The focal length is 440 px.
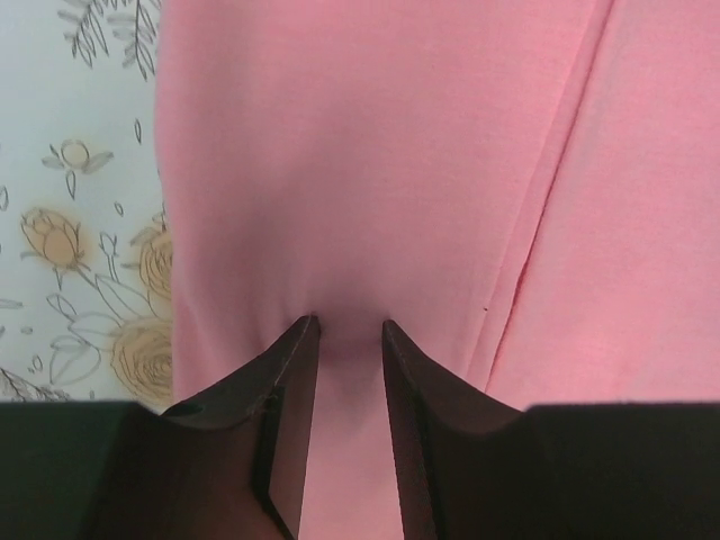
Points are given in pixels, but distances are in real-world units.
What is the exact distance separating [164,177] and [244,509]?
0.097 m

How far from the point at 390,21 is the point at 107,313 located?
126mm

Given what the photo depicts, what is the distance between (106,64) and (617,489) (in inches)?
5.40

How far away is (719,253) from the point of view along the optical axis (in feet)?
0.452

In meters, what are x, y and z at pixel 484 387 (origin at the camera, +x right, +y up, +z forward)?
(0.049, -0.042, 0.162)

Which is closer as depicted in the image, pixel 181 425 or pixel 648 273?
pixel 181 425

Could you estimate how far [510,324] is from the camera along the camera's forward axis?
14.9cm

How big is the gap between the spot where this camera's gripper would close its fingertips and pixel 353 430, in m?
0.049

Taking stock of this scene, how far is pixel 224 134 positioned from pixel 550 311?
11.6 cm

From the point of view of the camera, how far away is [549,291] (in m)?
0.143

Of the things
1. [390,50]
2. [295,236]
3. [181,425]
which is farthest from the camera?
[295,236]

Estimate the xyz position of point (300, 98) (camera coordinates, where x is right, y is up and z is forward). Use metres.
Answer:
(-0.013, 0.046, 0.116)

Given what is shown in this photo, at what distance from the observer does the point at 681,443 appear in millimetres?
32

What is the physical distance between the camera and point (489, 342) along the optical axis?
15.2 cm

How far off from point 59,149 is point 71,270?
39 mm

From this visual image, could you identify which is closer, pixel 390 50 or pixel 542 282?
pixel 390 50

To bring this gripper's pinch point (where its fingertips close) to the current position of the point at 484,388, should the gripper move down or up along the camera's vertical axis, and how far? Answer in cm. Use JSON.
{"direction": "down", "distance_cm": 2.4}

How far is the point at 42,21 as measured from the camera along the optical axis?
0.361ft

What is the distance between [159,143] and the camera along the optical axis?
4.81 inches

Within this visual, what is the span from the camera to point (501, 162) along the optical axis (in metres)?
0.123

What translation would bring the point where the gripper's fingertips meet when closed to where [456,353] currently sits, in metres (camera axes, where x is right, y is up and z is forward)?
(0.038, -0.010, 0.005)

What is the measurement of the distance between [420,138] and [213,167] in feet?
0.190

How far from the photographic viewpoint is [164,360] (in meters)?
0.158

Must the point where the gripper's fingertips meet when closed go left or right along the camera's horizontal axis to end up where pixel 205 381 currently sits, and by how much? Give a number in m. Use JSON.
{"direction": "left", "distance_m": 0.050}

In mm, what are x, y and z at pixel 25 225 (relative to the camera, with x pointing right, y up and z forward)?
(-100, 15, 134)

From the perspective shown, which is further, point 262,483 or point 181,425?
point 262,483

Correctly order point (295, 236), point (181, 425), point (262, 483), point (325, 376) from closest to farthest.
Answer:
point (181, 425) < point (262, 483) < point (295, 236) < point (325, 376)
